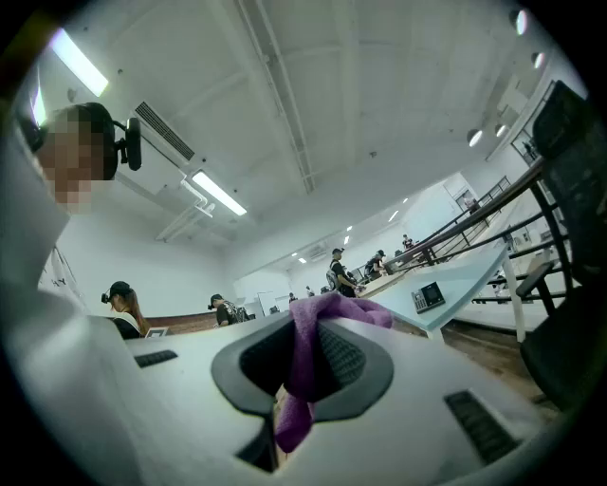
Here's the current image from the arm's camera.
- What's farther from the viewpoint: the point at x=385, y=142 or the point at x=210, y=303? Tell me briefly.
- The point at x=385, y=142, I'd say.
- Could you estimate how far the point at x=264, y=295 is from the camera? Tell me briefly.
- Depth: 4.51 m.
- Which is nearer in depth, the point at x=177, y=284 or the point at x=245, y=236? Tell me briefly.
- Closer: the point at x=177, y=284
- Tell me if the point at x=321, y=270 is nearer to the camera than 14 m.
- Yes
